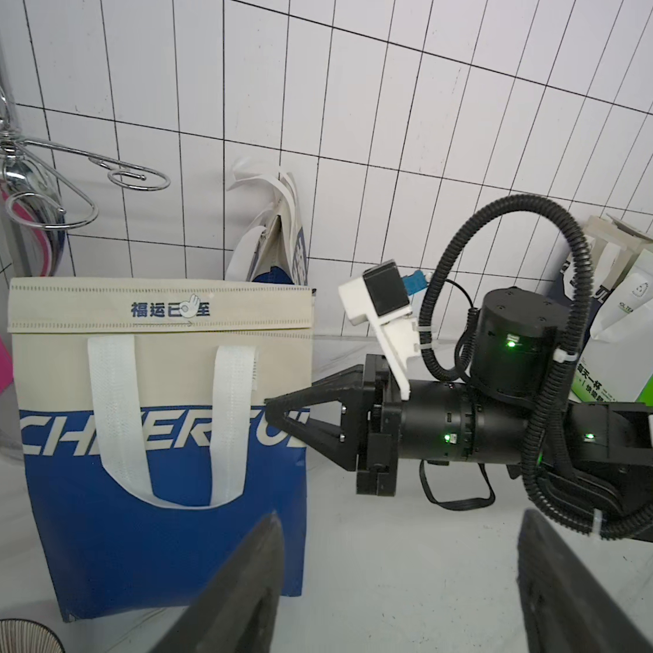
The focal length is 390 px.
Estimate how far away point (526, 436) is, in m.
0.27
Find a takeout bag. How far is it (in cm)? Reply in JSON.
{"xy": [150, 365], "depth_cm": 27.8}
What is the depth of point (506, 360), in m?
0.26
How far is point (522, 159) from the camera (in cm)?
68.7
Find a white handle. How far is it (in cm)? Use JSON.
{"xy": [111, 355], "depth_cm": 27.0}
